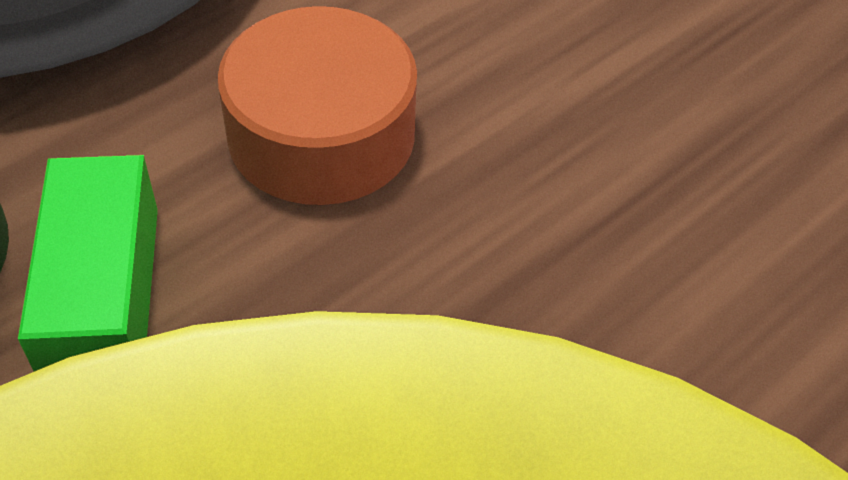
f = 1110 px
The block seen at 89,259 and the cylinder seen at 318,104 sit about 5.9 cm from each other.
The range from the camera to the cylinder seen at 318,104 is 24.1 cm.
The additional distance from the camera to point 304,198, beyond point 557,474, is 5.2 cm.
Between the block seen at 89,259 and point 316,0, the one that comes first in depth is the block seen at 89,259.
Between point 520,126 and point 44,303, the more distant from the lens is point 520,126.
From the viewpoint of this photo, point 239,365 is 20.1 cm away.
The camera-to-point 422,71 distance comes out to 28.0 cm.
